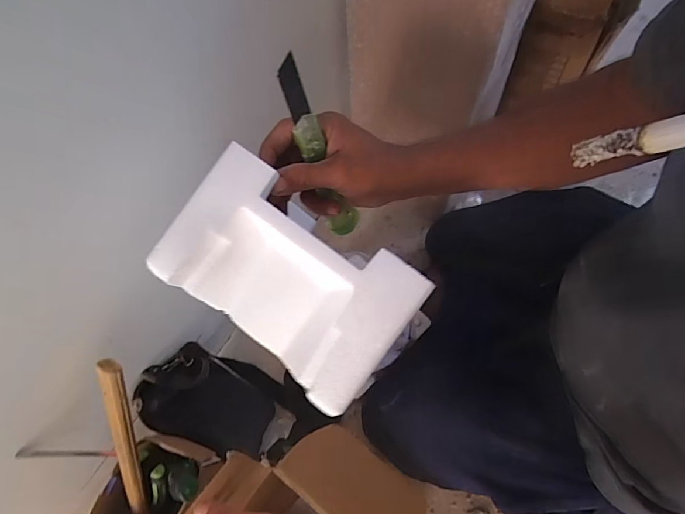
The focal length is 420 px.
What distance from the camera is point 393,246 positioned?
887 mm

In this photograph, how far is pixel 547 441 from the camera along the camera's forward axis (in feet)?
1.56

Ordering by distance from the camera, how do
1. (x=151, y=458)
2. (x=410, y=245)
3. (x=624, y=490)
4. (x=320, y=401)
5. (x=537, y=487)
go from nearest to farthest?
(x=320, y=401)
(x=624, y=490)
(x=537, y=487)
(x=151, y=458)
(x=410, y=245)

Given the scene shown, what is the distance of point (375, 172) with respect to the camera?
0.37m

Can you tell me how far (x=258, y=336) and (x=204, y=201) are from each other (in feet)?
0.40

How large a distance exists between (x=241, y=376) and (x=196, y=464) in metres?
0.18

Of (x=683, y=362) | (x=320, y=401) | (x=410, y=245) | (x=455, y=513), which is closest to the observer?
(x=683, y=362)

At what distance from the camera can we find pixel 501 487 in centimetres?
49.2

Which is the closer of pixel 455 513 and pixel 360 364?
pixel 360 364

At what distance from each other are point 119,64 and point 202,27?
0.459 feet

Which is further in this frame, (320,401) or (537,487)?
(537,487)

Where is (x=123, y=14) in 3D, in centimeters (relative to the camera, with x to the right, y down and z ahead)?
(-30.3, -33.5, 59.2)

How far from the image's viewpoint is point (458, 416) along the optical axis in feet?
1.75

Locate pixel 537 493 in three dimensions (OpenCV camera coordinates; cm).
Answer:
(21.7, 26.4, 47.0)

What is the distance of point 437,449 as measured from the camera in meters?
0.55

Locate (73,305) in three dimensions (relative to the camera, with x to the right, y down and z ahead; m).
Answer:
(-0.339, 0.062, 0.532)

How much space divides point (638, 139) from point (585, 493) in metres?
0.47

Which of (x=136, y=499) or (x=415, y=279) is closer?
(x=415, y=279)

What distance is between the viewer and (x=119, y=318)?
0.57 meters

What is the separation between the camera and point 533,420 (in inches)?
19.10

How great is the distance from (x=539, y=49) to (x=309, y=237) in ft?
2.10

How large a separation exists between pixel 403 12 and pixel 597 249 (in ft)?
1.28

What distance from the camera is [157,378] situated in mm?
609
